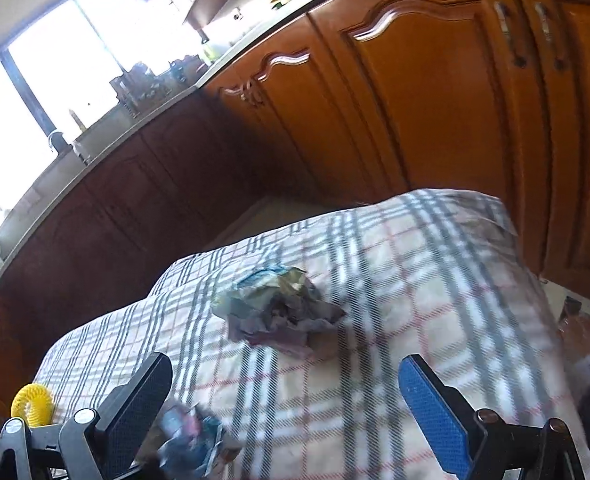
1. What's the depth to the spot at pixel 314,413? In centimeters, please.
14.7 cm
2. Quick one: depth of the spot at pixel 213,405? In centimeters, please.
18.2 cm
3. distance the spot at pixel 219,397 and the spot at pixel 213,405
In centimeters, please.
0.8 cm
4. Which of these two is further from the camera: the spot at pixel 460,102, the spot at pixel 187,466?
the spot at pixel 460,102
